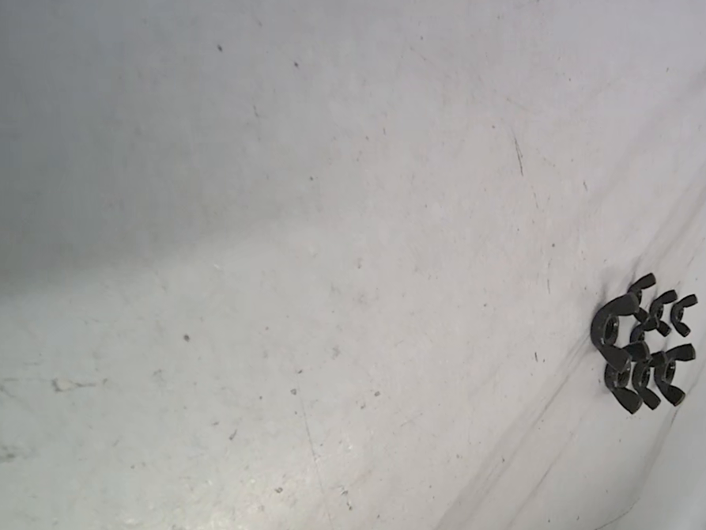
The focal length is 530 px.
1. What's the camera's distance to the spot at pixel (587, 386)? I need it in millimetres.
271
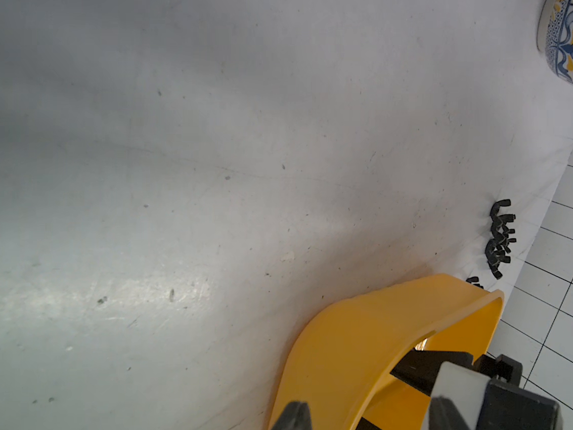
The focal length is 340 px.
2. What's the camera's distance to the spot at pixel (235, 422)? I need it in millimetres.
214
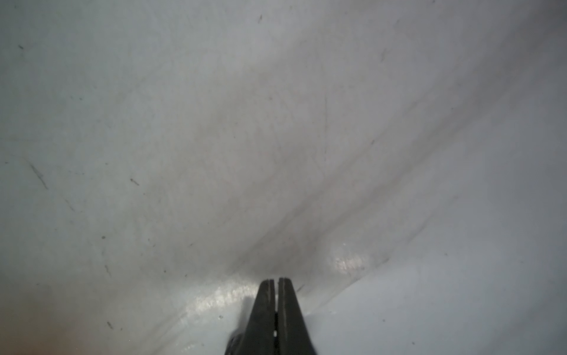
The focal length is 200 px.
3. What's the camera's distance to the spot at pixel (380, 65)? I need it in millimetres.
91
